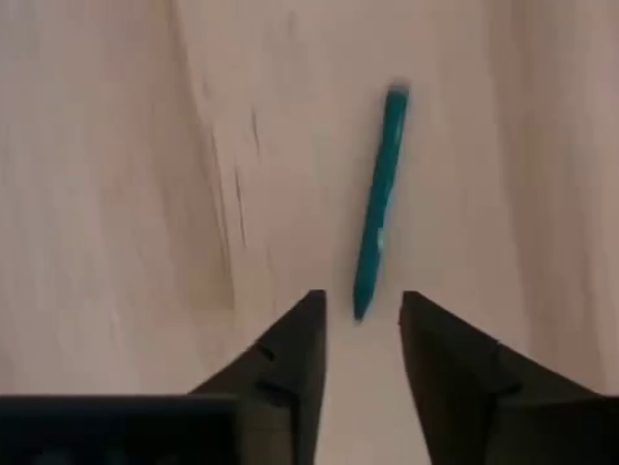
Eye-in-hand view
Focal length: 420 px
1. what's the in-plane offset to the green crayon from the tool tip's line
right 0.9 cm / up 1.1 cm
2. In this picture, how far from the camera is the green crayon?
16.0 cm
